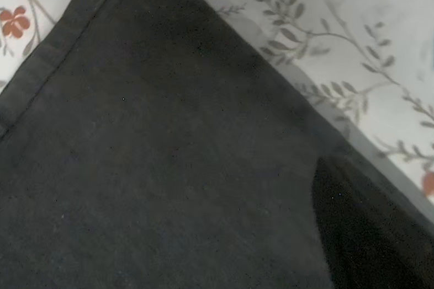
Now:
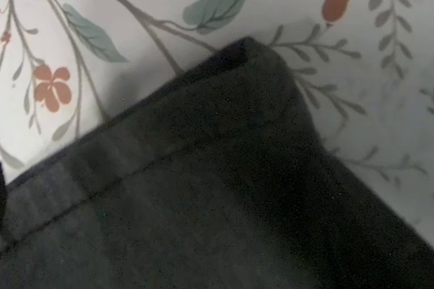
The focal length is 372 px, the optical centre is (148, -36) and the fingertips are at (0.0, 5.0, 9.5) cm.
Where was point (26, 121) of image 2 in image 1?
[1, 52]
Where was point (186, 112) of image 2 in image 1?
out of view
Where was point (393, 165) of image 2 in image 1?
out of view
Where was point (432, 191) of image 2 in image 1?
out of view
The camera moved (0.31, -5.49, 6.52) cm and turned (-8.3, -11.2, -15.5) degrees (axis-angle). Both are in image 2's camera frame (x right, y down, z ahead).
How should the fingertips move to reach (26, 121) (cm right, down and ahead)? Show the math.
Match in image 1: (1, 52)
Lens distortion: small
With the camera's turn undone = (1, 52) rotated by (8.3, 11.2, 15.5) degrees = (71, -36)
Disparity in y = -36 − 121 = -157 px
Pixels from centre = -36 − (-36) = 0 px
Depth = (focal length × move down − pixels from centre × move ahead) ÷ disparity = (372 × (-5.49) − 0 × 6.52) ÷ (-157) = (-2042.28 − 0) ÷ (-157) = -2042.28 ÷ (-157) = 13.0 cm
Right of the camera ≈ -4.3 cm
Down from the camera ≈ 5.2 cm
Offset = (right, down, depth) − fingertips = (-4.3, 5.2, 13.0) − (0.0, 5.0, 9.5) = (-4.3, 0.2, 3.5) cm
Between the fingers? no
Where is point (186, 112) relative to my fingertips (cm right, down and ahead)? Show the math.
Match in image 1: out of view, so can't triangulate
Depth by eye ≈ 11.5 cm
Right of the camera ≈ 1.2 cm
Down from the camera ≈ 4.3 cm
Offset = (right, down, depth) − fingertips = (1.2, 4.3, 11.5) − (0.0, 5.0, 9.5) = (1.2, -0.7, 2.0) cm
Between the fingers? no
